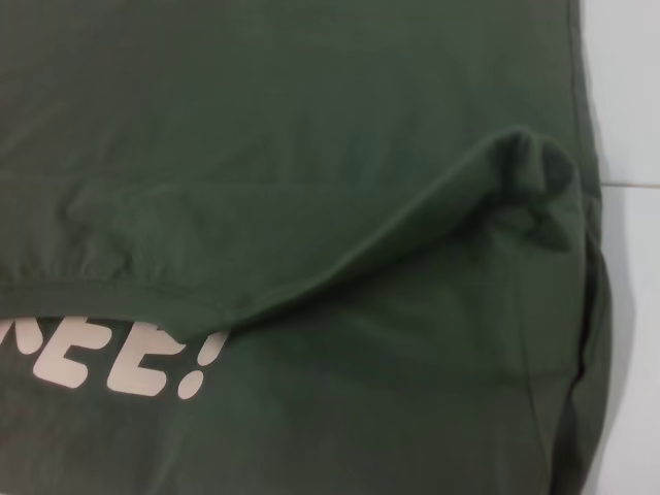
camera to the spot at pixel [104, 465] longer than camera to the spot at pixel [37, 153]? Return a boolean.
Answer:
False
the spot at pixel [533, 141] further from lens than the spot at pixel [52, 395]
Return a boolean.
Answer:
False
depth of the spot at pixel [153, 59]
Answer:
17.3 inches.
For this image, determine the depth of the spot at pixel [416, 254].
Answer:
10.8 inches.
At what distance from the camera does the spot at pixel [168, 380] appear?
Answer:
10.8 inches.
